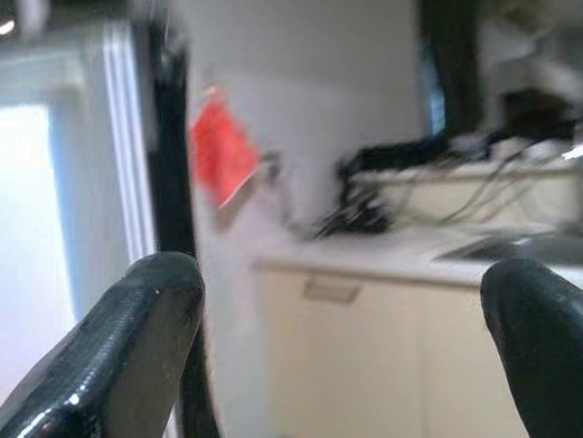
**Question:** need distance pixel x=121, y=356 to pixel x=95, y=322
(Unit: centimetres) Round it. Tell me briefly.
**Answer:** 2 cm or so.

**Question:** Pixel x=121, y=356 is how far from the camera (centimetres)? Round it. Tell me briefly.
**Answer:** Maybe 6 cm.

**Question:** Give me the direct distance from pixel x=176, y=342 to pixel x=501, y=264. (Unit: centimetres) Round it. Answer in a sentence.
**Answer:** They're about 7 cm apart.

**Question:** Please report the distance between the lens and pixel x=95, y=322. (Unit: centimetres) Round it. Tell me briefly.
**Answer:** Roughly 8 cm.

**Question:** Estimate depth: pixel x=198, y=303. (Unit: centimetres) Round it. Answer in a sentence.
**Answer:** It's about 10 cm away.

